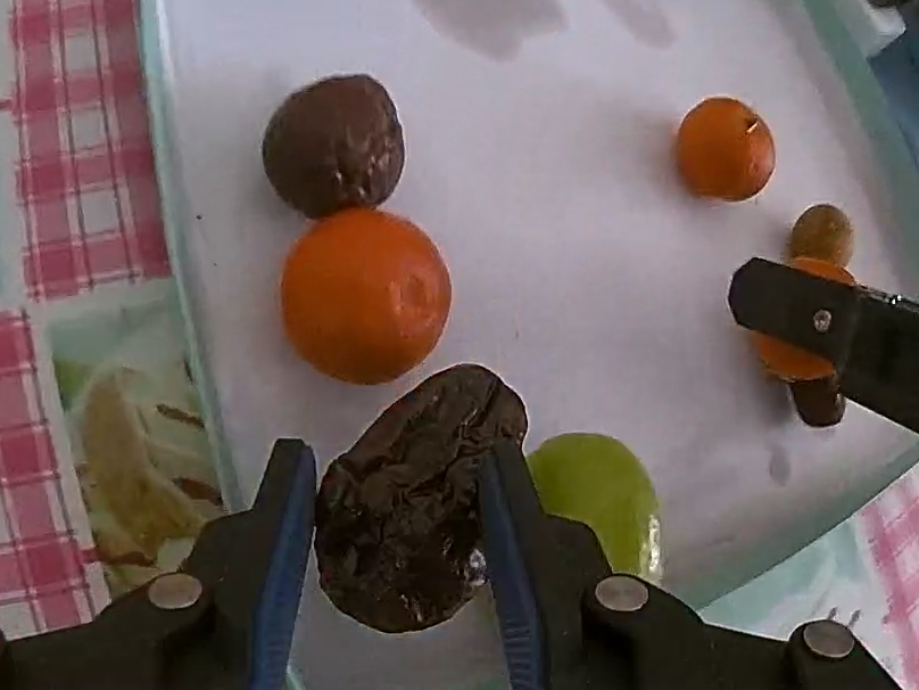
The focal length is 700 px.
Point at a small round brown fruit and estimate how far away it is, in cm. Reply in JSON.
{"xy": [334, 134], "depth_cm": 15.8}
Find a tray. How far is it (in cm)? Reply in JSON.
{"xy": [581, 21], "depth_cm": 23.8}
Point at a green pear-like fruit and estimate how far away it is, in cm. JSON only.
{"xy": [588, 478], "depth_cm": 14.9}
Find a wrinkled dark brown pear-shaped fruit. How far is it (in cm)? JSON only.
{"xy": [398, 525], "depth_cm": 11.3}
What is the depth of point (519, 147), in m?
0.21
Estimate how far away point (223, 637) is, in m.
0.07
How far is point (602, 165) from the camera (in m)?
0.22
